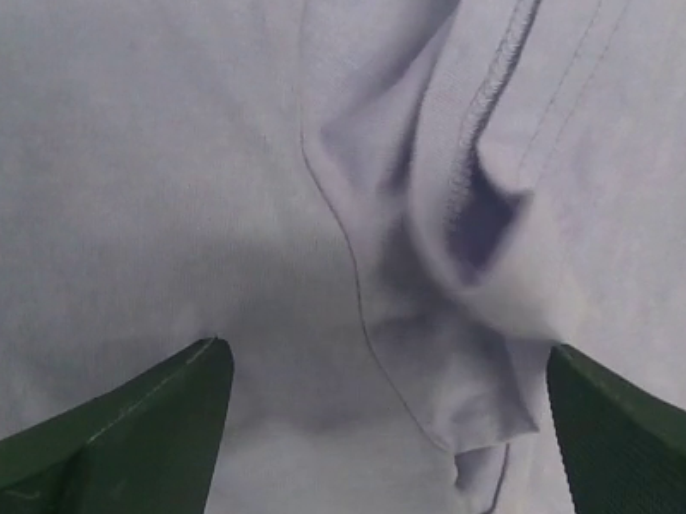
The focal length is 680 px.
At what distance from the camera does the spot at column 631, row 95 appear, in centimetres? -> Somewhere near 16.8 centimetres.
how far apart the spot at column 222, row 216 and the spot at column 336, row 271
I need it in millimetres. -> roughly 29 millimetres
